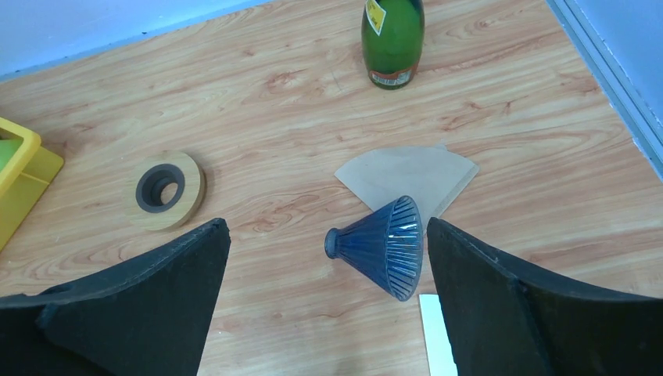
To grab the blue ribbed cone dripper near x=384, y=247, do I steer left or right?
right

To grab the brown paper coffee filter near x=406, y=176, do I steer left or right?
right

What is the distance between the camera and the blue ribbed cone dripper near x=384, y=247? Give it in cm. No need to be exact.
~28 centimeters

Approach-axis distance from fingertips to the brown paper coffee filter near x=406, y=176, please. Give it in cm. No need to be exact.
~17 centimeters

